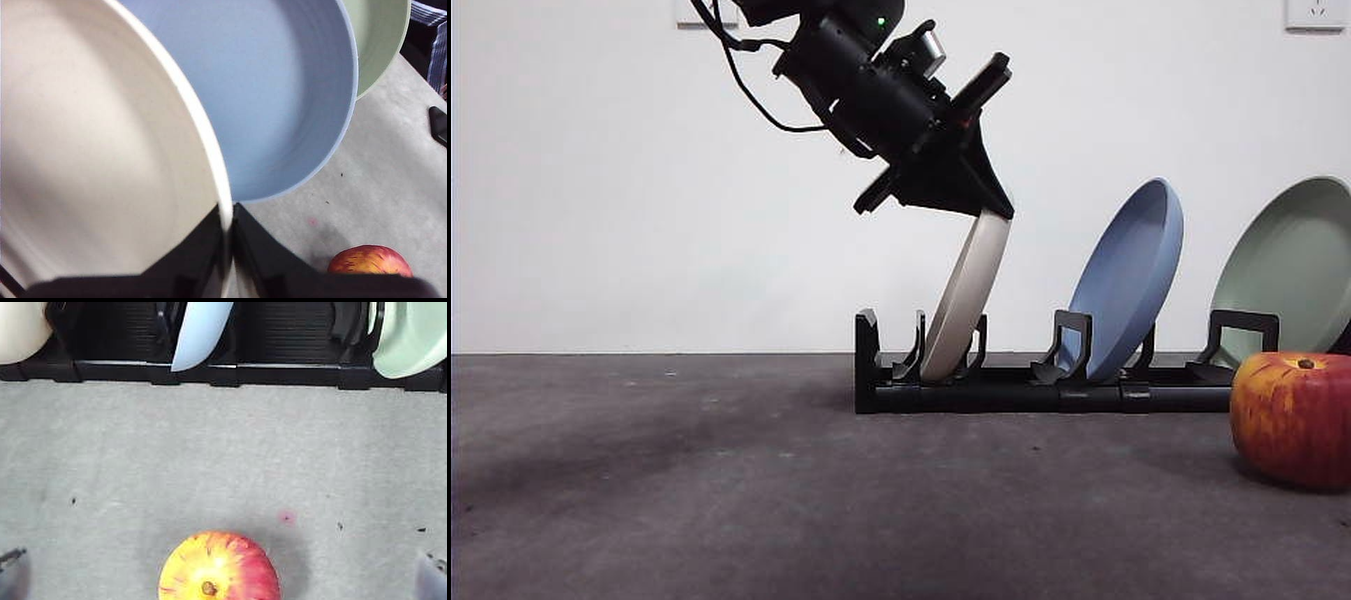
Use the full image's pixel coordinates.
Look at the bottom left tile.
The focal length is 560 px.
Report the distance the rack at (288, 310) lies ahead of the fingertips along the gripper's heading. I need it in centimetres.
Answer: 36.2 cm
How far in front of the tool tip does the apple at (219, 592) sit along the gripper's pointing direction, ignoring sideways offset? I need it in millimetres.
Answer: 149 mm
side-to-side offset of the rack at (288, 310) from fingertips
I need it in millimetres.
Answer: 45 mm right
